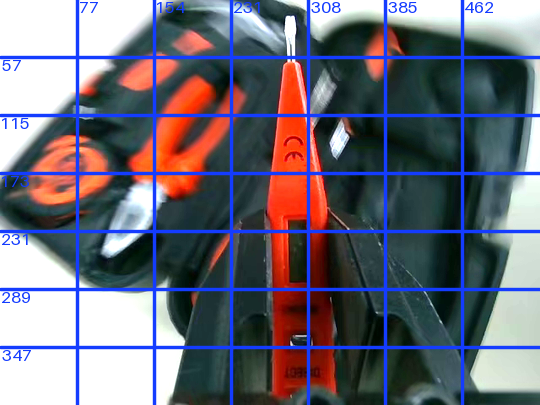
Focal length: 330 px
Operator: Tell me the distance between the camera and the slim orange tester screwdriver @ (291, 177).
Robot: From the lens, the slim orange tester screwdriver @ (291, 177) is about 0.091 m away.
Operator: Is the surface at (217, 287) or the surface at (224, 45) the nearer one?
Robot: From the camera's viewpoint, the closer of the surface at (217, 287) and the surface at (224, 45) is the surface at (217, 287).
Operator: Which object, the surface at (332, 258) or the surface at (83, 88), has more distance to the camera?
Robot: As for the surface at (332, 258) and the surface at (83, 88), the farther away is the surface at (83, 88).
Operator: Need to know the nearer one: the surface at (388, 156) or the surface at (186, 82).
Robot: Of the surface at (388, 156) and the surface at (186, 82), the one in front from the camera's view is the surface at (388, 156).
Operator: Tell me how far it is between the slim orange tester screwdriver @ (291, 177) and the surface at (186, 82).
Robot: The segment joining the slim orange tester screwdriver @ (291, 177) and the surface at (186, 82) has a length of 0.160 m.
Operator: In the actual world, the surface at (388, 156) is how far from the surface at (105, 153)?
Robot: The segment joining the surface at (388, 156) and the surface at (105, 153) has a length of 0.168 m.
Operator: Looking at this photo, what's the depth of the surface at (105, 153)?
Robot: The z-distance from the camera to the surface at (105, 153) is 0.204 m.
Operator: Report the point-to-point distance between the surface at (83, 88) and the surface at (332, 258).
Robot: The real-world distance between the surface at (83, 88) and the surface at (332, 258) is approximately 0.225 m.
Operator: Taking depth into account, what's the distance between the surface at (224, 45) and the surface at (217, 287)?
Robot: As the crow flies, the surface at (224, 45) to the surface at (217, 287) is 0.211 m.
